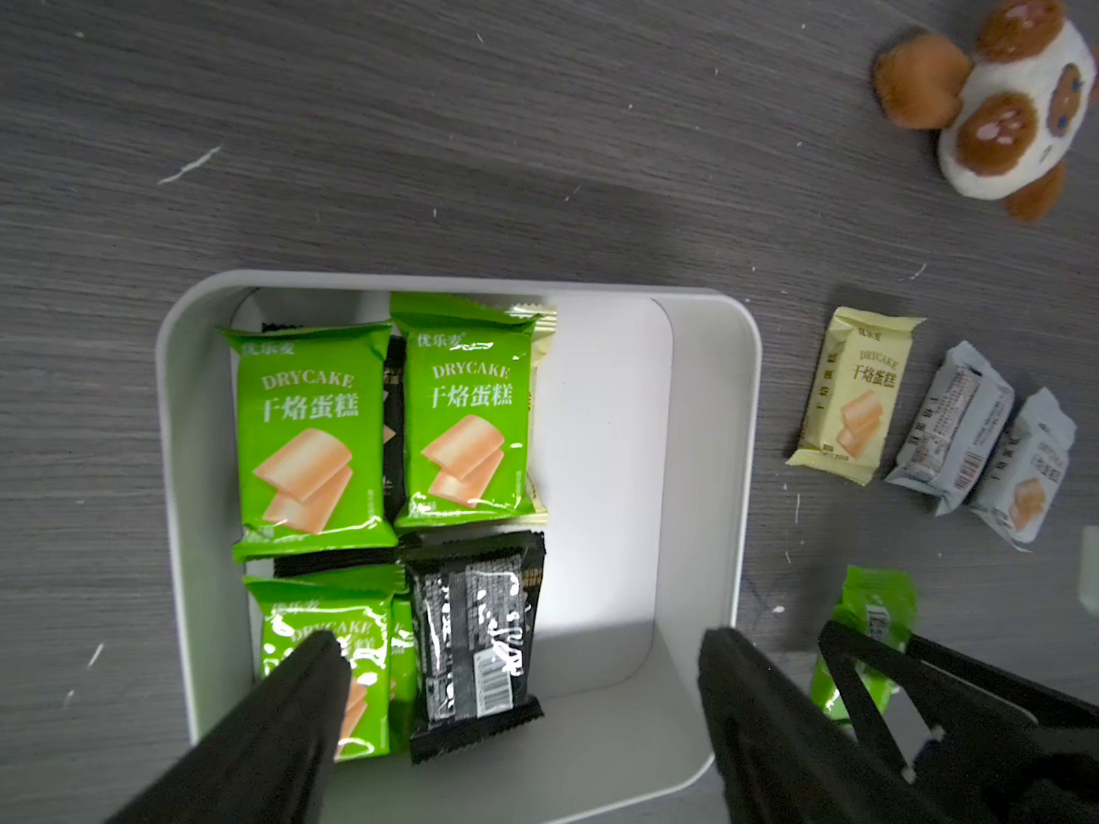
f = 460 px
Left/right direction to push the white packet located at <944, 453> to the green packet located at <307, 373>: left.
With the camera unmoved, the horizontal direction the pale yellow packet located at <866, 341> must move in to be centred is left.
Measured against the storage box located at <646, 393>, the green packet located at <307, 373> falls to the left in the image.
Camera depth of the green packet located at <307, 373> relative to the pale yellow packet located at <866, 341>: closer.
